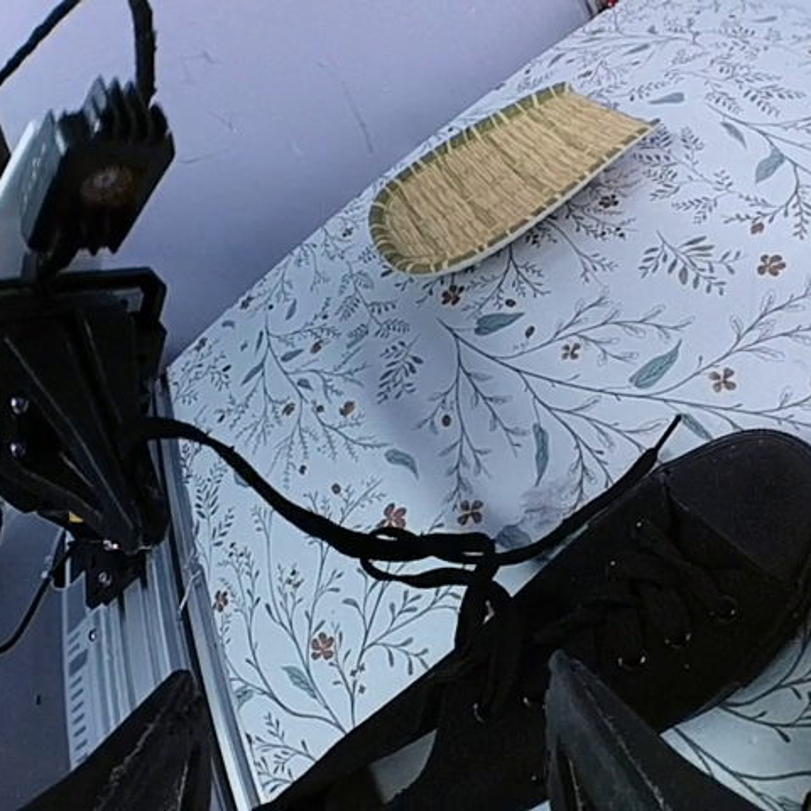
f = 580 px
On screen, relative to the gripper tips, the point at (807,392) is higher.
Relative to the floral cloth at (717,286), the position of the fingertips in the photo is lower.
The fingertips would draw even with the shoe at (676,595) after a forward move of 5.5 centimeters.
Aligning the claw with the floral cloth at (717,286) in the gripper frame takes 18.5 centimeters to the right and 3.1 centimeters up.
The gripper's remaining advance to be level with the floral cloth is 20.3 centimeters.
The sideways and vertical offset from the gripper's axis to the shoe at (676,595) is 9.7 centimeters to the right and 3.6 centimeters down.
